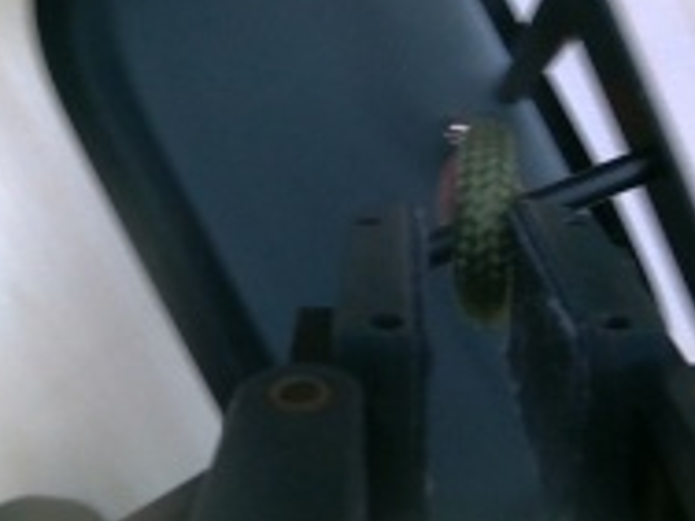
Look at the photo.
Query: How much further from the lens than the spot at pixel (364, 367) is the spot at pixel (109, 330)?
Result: roughly 24.4 cm
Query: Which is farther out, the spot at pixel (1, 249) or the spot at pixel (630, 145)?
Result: the spot at pixel (1, 249)
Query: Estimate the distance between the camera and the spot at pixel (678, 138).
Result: roughly 28.6 cm
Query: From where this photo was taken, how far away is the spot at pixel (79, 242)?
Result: roughly 31.6 cm
